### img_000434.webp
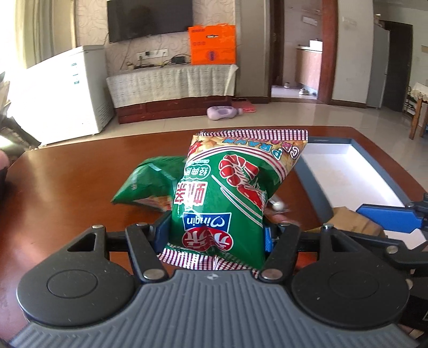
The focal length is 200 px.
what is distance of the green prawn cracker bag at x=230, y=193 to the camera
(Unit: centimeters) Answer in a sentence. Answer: I'd say 11.8cm.
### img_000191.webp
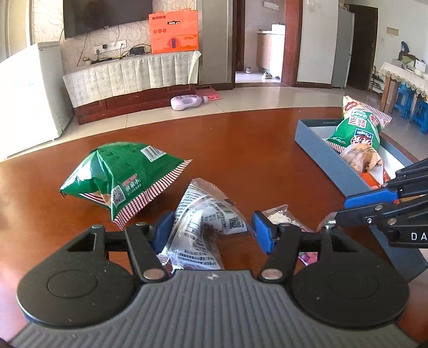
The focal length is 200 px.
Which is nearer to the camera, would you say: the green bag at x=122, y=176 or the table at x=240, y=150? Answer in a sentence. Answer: I'd say the green bag.
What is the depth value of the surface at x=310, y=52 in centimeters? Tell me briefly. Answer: Depth: 231.1cm.
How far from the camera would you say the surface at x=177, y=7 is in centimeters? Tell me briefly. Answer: Around 153.5cm.
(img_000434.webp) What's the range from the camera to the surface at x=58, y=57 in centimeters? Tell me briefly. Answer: Approximately 113.2cm.
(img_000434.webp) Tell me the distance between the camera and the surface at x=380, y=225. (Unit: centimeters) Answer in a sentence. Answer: Its depth is about 11.1cm.
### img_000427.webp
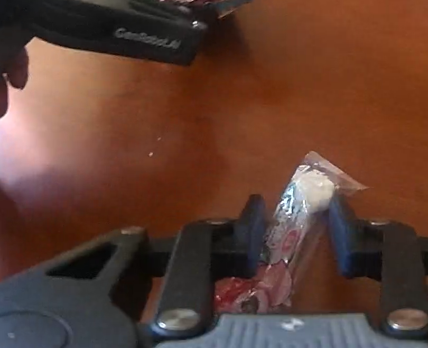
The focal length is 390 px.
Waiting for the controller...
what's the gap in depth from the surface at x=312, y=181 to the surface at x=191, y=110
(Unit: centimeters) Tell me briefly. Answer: Estimated 8.3cm.
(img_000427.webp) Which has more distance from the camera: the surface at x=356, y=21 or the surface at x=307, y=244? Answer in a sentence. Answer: The surface at x=356, y=21 is further.
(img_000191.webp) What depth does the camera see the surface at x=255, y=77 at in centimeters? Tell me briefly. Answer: Around 287.4cm.
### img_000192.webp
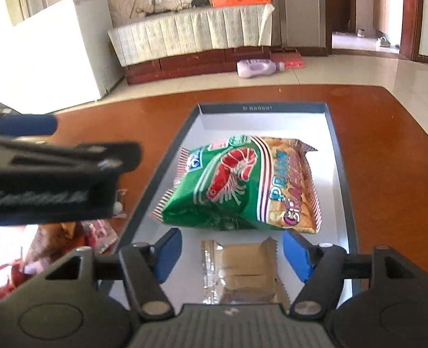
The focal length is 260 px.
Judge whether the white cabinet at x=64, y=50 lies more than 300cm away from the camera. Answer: no
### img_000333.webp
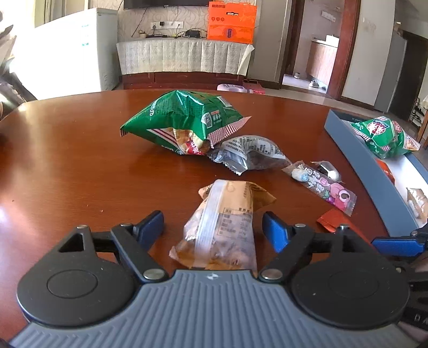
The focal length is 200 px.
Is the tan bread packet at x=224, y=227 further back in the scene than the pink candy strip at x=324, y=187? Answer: no
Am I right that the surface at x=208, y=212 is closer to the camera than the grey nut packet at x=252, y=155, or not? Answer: yes
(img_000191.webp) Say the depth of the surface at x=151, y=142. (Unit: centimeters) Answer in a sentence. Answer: It's 33.9cm away.
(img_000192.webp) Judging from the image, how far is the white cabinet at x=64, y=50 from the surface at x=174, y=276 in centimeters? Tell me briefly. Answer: 198.4cm or so.
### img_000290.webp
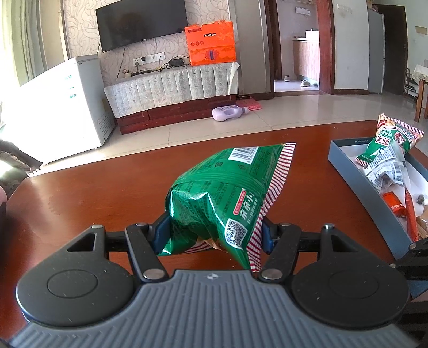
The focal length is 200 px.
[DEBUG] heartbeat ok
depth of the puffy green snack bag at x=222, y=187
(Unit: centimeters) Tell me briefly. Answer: 11.1cm from the camera.
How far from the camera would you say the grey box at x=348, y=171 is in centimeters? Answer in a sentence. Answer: The depth is 27.2cm.
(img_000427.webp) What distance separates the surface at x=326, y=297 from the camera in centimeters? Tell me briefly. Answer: About 14.5cm.
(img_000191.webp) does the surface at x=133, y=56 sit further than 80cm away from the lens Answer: yes
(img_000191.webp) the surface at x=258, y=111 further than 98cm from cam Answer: no
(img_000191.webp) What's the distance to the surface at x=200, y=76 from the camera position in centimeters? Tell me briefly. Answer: 204.6cm or so.
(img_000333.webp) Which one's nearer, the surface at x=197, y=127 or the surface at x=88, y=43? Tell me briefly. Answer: Should be the surface at x=197, y=127.
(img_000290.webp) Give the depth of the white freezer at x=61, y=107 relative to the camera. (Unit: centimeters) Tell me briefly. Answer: 130.0cm from the camera.
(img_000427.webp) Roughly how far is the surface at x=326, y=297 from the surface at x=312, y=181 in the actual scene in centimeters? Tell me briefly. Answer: Roughly 4.7cm.
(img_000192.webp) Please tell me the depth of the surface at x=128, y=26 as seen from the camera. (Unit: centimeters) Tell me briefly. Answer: Looks like 160.0cm.
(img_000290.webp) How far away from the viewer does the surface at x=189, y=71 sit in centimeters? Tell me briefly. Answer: 156.9cm from the camera.
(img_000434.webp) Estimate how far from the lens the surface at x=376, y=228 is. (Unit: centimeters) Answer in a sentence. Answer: It's roughly 10.8cm from the lens.
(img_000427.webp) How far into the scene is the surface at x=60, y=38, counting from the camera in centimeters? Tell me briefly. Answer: Estimated at 15.2cm.
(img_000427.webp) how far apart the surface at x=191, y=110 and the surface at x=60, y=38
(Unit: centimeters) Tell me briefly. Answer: Looks like 9.3cm.
